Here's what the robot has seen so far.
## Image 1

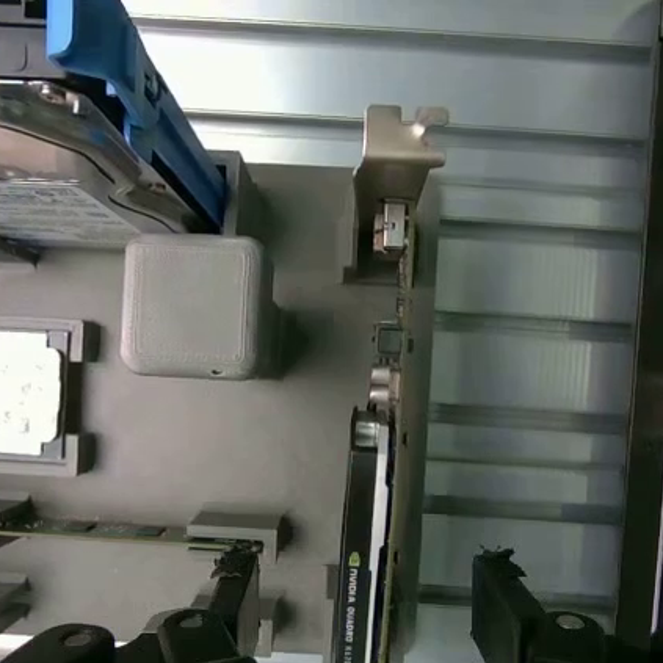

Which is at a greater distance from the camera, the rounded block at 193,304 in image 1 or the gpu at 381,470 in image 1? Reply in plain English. In terms of distance to the camera, between the rounded block at 193,304 in image 1 and the gpu at 381,470 in image 1 the larger belongs to the gpu.
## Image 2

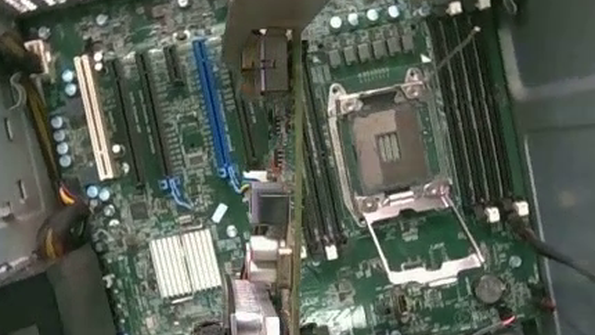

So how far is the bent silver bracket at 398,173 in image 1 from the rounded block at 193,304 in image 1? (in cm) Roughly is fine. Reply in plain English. The bent silver bracket at 398,173 in image 1 and the rounded block at 193,304 in image 1 sit about 6cm from each other.
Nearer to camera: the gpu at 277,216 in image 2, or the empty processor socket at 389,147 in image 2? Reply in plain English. Between the gpu at 277,216 in image 2 and the empty processor socket at 389,147 in image 2, the one that comes first in depth is the gpu.
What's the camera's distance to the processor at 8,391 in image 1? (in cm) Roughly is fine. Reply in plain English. The z-distance from the camera to the processor at 8,391 in image 1 is 25cm.
